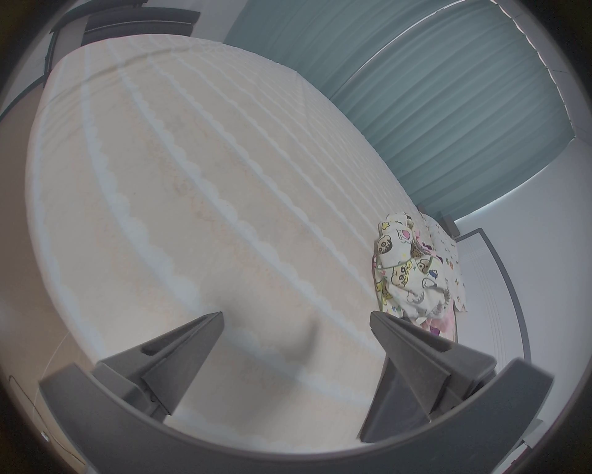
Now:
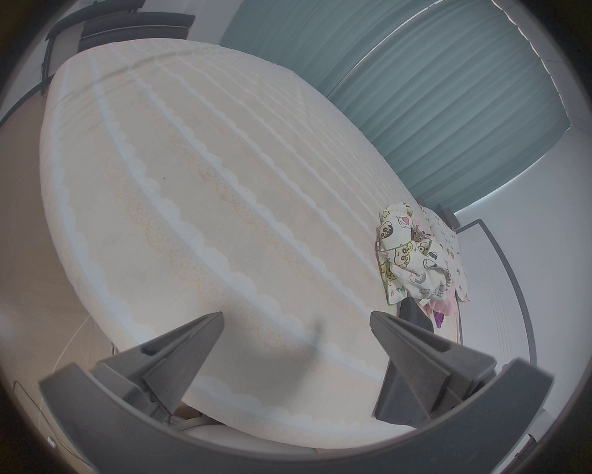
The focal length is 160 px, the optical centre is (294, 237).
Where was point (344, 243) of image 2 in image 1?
[338, 262]
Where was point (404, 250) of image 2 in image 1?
[403, 269]
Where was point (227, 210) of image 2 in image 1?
[202, 230]
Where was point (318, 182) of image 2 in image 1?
[313, 192]
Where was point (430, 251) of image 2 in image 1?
[430, 269]
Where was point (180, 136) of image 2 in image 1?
[158, 143]
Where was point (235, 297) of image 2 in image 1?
hidden
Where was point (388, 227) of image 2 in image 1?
[387, 241]
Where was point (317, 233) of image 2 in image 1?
[307, 253]
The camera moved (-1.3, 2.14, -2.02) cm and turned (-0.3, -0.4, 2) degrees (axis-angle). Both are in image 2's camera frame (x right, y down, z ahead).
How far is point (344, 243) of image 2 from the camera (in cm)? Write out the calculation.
In image 1: (338, 262)
Lens distortion: small
Without the rotation = (338, 262) rotated by (0.3, 0.4, -2) degrees = (340, 260)
Shift in y = 260 - 243 = 17 px
Pixels from centre = 260 - 237 = 23 px
Depth = (focal length * move down - pixels from centre * move ahead) / shift = (160 * 2.14 - 23 * (-2.02)) / 17 = (342.4 - (-46.46)) / 17 = 388.86 / 17 = 22.9 cm
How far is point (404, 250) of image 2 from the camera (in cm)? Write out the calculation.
In image 1: (403, 269)
Lens distortion: too large to triangulate
Estimated depth ≈ 23.9 cm
